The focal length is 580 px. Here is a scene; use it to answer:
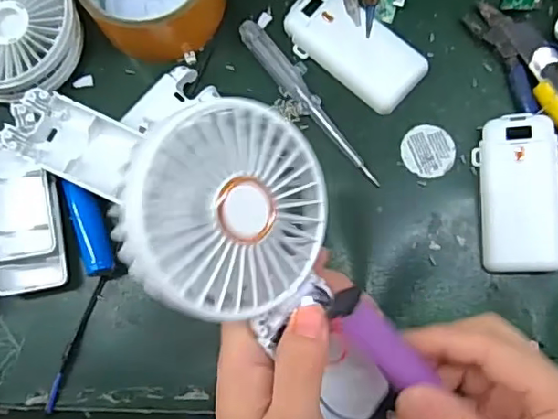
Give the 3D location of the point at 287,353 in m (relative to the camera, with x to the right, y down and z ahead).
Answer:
(0.004, 0.063, 0.249)

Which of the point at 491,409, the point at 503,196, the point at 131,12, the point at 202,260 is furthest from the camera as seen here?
the point at 131,12

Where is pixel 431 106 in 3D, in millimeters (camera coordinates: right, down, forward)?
(98, -65, 369)

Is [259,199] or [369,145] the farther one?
[369,145]

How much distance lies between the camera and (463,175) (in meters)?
0.360

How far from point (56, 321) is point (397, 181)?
23.1 centimetres

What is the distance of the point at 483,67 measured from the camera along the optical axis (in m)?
0.370

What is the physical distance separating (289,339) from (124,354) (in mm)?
151

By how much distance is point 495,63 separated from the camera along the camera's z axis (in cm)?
36.9

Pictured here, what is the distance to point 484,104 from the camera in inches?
14.36

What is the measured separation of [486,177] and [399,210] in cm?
5.6

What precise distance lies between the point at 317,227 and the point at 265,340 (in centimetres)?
5.7

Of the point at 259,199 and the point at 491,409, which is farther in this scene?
the point at 491,409

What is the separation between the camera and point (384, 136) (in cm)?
36.5

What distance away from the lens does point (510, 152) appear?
340 millimetres

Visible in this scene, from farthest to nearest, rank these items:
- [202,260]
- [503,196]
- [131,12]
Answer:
[131,12] > [503,196] > [202,260]

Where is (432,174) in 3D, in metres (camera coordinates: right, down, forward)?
(0.096, -0.022, 0.360)

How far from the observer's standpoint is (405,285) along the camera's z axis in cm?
34.7

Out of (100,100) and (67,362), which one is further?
(100,100)

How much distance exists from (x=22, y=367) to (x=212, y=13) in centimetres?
25.9

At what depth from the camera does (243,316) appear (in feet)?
0.760

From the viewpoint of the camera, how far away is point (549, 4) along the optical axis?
14.62 inches

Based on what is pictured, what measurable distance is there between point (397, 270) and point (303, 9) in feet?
0.577
